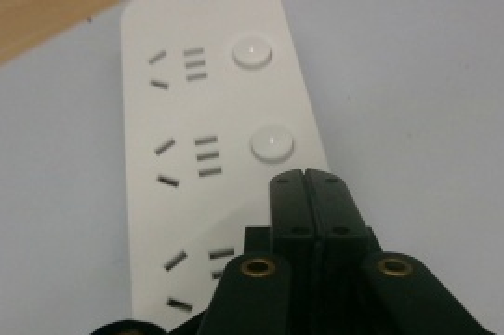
the power strip at (222, 131) to the button at (270, 140) dist: 2 cm.
the power strip at (222, 131) depth (from camera): 14 cm.
